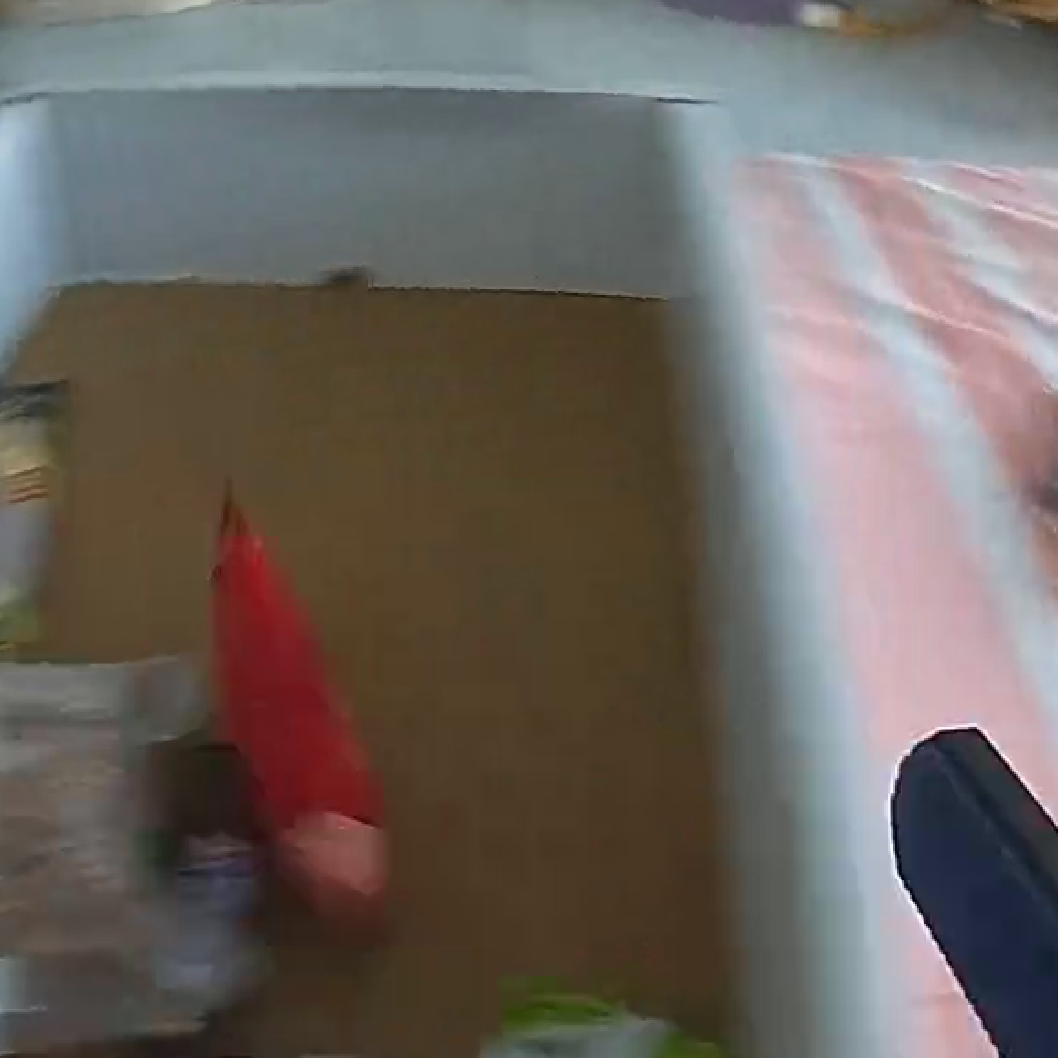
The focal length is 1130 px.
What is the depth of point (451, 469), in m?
0.393
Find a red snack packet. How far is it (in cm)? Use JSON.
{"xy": [315, 791], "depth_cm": 24.7}
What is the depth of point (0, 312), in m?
0.460
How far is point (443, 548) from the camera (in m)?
0.361
